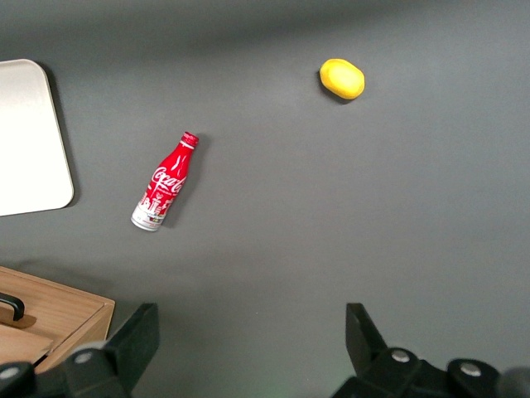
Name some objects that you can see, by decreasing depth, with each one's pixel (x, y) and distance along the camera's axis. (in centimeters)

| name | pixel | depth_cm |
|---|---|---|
| white tray | [35, 175] | 59.8 |
| red coca-cola bottle | [166, 182] | 56.2 |
| wooden box | [58, 318] | 54.4 |
| yellow lemon | [339, 76] | 54.0 |

